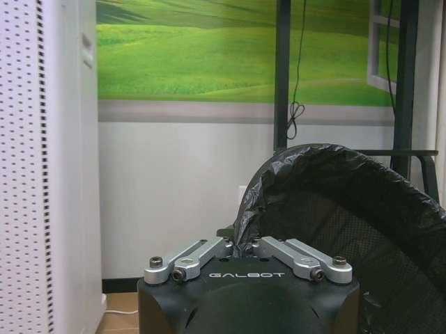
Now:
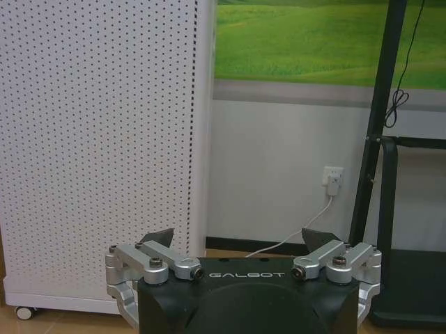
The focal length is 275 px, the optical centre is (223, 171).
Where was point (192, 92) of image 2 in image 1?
[42, 97]
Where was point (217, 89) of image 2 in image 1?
[116, 110]
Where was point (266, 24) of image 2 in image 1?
[164, 43]
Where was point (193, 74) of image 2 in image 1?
[41, 76]
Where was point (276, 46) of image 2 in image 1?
[176, 66]
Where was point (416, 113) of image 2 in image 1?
[319, 127]
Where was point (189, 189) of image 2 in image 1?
[45, 216]
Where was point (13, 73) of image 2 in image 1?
out of view
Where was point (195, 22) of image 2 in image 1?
[39, 17]
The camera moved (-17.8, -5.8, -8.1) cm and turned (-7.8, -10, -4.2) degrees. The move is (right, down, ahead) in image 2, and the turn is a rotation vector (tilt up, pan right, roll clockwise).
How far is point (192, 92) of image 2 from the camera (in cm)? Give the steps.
Match in image 1: (42, 97)
Lens distortion: small
Without the rotation = (42, 97) rotated by (7.8, 10, 4.2) degrees = (104, 53)
Disparity in x = 104 - 192 = -88 px
Pixels from centre = 104 - 223 = -119 px
Depth = (focal length * move right - pixels from centre * move ahead) / disparity = (275 * (-17.8) - (-119) * (-8.1)) / (-88) = (-4895 - 963.9) / (-88) = -5858.9 / (-88) = 66.6 cm
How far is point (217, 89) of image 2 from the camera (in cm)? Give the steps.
Match in image 1: (116, 110)
Lens distortion: small
Without the rotation = (116, 110) rotated by (7.8, 10, 4.2) degrees = (171, 67)
Disparity in x = 171 - 217 = -46 px
Pixels from centre = 171 - 223 = -52 px
Depth = (focal length * move right - pixels from centre * move ahead) / disparity = (275 * (-17.8) - (-52) * (-8.1)) / (-46) = (-4895 - 421.2) / (-46) = -5316.2 / (-46) = 115.6 cm
